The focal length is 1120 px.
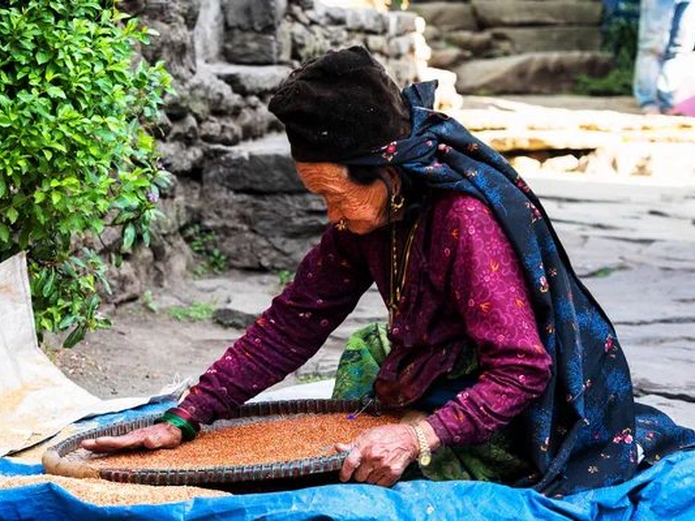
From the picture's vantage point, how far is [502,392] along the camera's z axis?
2303mm

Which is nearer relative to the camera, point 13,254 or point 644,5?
point 13,254

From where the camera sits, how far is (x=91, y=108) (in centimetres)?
349

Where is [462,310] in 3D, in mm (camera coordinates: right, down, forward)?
(245, 107, 2391)

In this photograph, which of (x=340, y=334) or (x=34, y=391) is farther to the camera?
(x=340, y=334)

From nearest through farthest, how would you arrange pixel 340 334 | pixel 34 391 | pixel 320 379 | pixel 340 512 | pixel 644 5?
pixel 340 512 → pixel 34 391 → pixel 320 379 → pixel 340 334 → pixel 644 5

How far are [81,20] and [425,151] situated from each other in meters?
1.57

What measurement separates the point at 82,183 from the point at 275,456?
1400 millimetres

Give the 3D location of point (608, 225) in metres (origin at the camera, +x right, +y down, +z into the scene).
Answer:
(1.82, -0.24, 7.80)

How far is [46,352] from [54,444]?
122 cm

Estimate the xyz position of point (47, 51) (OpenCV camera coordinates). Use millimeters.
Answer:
(-911, -636, 3411)

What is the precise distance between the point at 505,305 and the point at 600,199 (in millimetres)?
6824

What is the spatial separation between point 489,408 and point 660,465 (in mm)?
548

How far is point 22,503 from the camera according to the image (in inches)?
90.5

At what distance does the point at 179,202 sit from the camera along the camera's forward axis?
5.77 metres

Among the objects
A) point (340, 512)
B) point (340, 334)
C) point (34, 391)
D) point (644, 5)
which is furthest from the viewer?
point (644, 5)

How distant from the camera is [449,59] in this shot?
15649mm

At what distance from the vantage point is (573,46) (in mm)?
16405

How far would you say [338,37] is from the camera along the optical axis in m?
8.74

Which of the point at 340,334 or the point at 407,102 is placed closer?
the point at 407,102

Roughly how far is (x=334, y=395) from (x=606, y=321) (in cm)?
76

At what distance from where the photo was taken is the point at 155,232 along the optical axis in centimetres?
525

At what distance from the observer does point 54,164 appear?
337 cm
